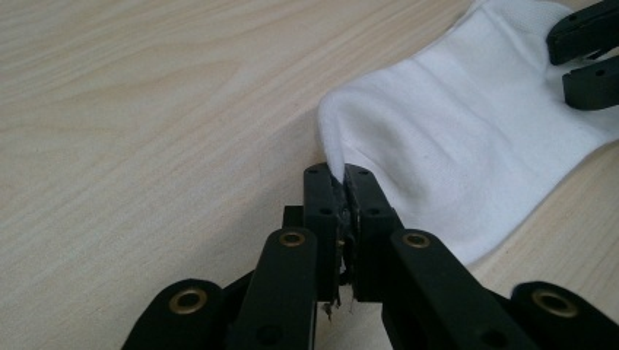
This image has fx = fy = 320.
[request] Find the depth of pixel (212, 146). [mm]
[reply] 121 millimetres.
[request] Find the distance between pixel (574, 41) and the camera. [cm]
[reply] 14.9 centimetres.
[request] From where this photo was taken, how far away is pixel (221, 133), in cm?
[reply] 12.4 centimetres.
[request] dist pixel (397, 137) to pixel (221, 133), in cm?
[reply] 6.7 centimetres.
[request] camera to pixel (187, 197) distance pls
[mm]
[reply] 112 millimetres.
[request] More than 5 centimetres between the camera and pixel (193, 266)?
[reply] Yep.
